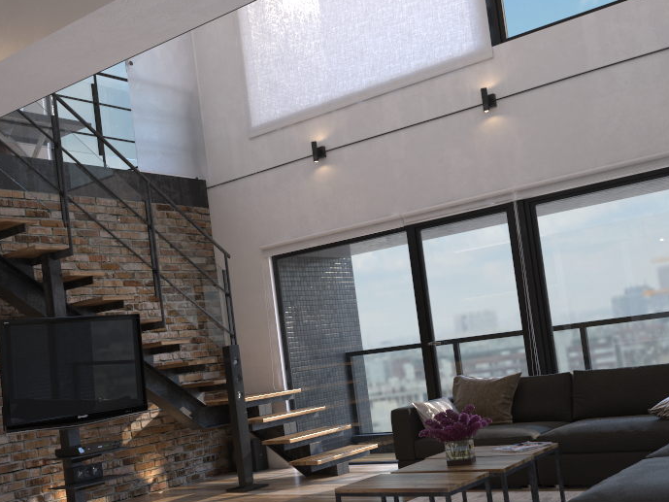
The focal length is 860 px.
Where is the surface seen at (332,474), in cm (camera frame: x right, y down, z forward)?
(-2, 191, 727)

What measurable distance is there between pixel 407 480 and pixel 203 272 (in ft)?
11.4

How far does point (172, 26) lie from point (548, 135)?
4.25 metres

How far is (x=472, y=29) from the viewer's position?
7113mm

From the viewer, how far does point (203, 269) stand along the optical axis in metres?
7.22

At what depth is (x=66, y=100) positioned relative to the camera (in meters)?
7.74

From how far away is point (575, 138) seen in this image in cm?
658

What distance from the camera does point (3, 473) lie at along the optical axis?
6.46m

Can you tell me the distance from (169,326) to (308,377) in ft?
4.57

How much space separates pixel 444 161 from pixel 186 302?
7.95 ft

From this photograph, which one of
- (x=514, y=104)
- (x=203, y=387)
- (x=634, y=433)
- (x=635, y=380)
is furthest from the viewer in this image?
(x=203, y=387)

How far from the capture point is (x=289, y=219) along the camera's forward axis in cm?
819

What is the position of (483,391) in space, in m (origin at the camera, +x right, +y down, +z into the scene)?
(1.08, 1.03, 6.23)

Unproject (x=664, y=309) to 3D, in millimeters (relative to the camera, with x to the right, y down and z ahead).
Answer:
(2397, 424, 6229)

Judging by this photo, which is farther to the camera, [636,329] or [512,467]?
[636,329]

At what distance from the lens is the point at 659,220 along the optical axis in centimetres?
627

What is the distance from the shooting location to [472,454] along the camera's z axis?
14.7ft

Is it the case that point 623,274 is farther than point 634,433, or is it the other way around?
point 623,274

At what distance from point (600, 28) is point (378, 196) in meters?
2.26

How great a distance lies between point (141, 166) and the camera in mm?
8094

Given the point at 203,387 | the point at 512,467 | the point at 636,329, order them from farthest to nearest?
the point at 203,387 → the point at 636,329 → the point at 512,467

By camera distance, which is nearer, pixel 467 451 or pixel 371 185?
pixel 467 451

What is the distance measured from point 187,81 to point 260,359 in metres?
2.90
